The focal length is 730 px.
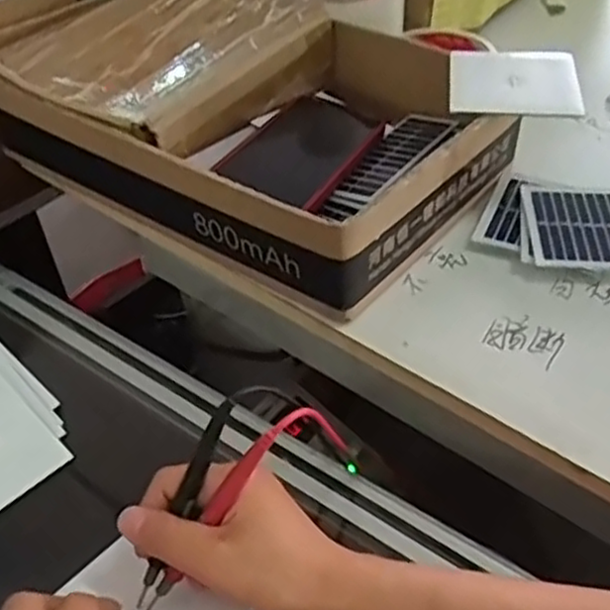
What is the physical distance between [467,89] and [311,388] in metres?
0.295

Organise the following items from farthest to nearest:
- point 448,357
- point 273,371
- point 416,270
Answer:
point 273,371 > point 416,270 > point 448,357

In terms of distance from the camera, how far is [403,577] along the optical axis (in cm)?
34.5

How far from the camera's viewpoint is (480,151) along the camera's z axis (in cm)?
50.8

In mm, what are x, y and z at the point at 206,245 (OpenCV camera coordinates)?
(-68, -41, 509)

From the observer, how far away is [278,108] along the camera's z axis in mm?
596

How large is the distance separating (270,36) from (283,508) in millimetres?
376

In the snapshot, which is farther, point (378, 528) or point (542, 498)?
point (542, 498)

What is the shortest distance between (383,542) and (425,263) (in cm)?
19.1

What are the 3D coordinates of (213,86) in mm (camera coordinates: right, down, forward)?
(-67, -161, 552)

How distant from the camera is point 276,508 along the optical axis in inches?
14.55

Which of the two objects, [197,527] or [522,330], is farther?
[522,330]

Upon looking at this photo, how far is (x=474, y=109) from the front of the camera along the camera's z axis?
50.1 cm

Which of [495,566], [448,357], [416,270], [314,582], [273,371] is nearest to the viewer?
[314,582]

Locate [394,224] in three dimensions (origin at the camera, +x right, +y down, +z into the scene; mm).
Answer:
(55, -49, 450)

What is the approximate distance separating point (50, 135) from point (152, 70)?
94 millimetres

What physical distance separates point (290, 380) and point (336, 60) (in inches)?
11.18

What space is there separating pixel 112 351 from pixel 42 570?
198 millimetres

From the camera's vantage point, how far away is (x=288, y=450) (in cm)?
46.7

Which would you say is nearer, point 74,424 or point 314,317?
point 314,317

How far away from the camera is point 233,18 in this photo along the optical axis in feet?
2.043

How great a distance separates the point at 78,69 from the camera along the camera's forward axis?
1.911ft

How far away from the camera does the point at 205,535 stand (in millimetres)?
353
